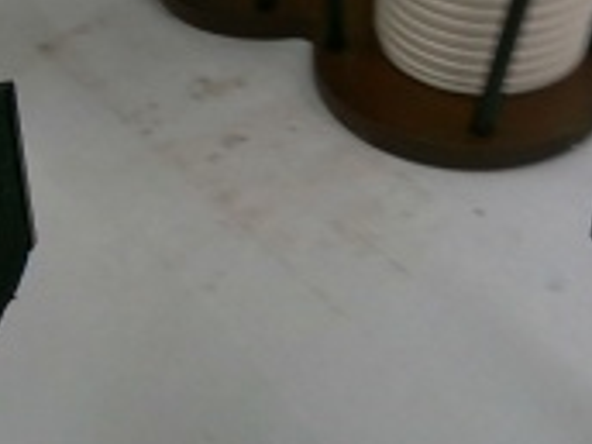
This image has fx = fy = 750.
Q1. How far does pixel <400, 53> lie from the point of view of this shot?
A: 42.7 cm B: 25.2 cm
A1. B

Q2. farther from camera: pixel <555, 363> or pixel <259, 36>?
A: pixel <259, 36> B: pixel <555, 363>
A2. A

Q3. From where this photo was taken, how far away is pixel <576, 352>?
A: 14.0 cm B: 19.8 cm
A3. B

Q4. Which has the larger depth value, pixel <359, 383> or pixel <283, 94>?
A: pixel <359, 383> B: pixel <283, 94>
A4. B

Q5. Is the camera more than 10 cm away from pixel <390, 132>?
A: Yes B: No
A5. A

